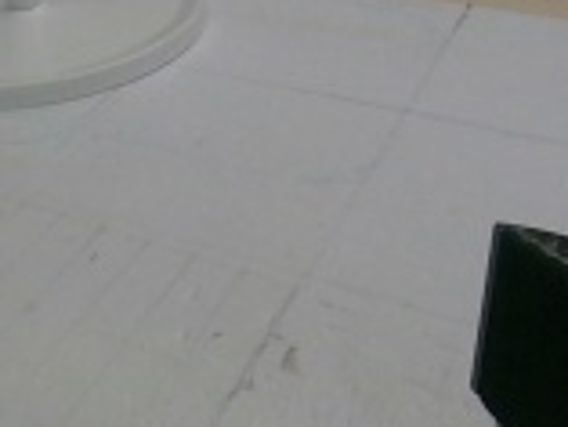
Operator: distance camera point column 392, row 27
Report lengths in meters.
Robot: 0.451 m
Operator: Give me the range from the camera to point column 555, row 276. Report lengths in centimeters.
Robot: 9.3 cm
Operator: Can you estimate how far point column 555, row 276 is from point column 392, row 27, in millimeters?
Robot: 375 mm
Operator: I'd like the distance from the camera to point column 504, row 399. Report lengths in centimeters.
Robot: 10.3 cm
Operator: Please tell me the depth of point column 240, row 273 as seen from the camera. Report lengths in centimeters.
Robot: 28.2 cm
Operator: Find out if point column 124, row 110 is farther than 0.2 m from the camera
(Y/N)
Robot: Y
